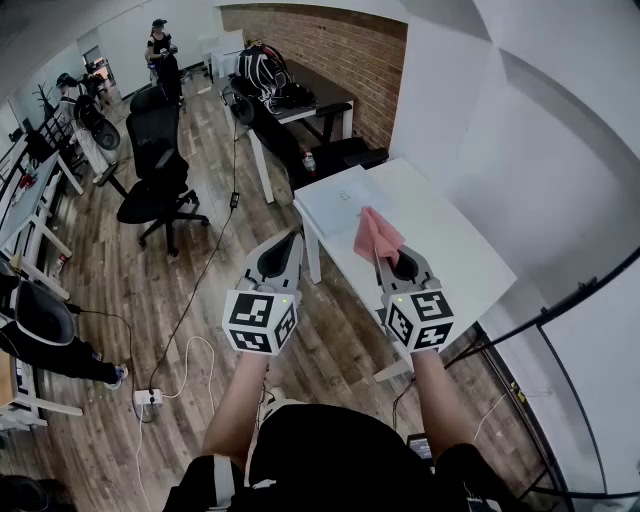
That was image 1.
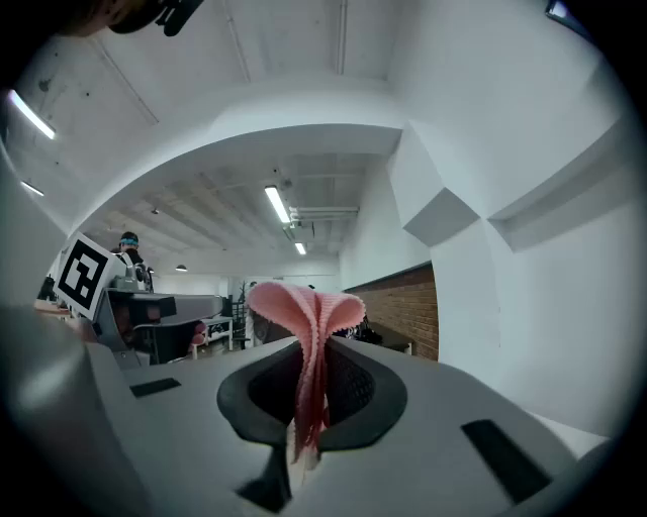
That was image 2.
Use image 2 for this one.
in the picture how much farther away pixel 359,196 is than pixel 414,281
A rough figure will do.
4 feet.
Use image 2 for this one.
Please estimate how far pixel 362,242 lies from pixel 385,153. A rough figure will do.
6 feet.
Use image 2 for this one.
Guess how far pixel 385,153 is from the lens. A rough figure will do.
3 feet.
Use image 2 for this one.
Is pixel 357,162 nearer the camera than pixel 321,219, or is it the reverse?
Pixel 357,162.
